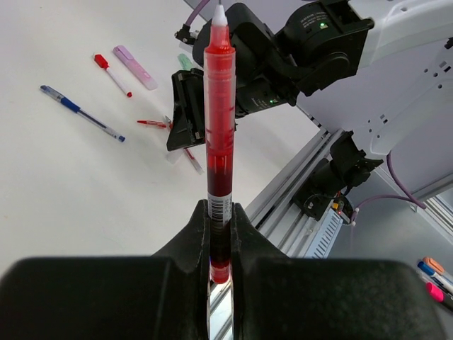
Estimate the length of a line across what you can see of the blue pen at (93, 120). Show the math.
Physical span ≈ 14.9 cm
Edge pixels: (41, 86), (123, 140)
Span in the image = √((123 − 41)² + (140 − 86)²) = 98 px
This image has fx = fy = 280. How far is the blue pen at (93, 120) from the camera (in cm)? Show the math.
Distance = focal length × physical span / span in the image = 280 × 14.9 / 98 = 42.6 cm
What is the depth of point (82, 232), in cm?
34.5
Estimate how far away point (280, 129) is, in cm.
68.8
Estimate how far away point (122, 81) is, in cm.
52.1
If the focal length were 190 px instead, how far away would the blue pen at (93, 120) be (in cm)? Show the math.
Distance = focal length × physical span / span in the image = 190 × 14.9 / 98 = 28.9 cm
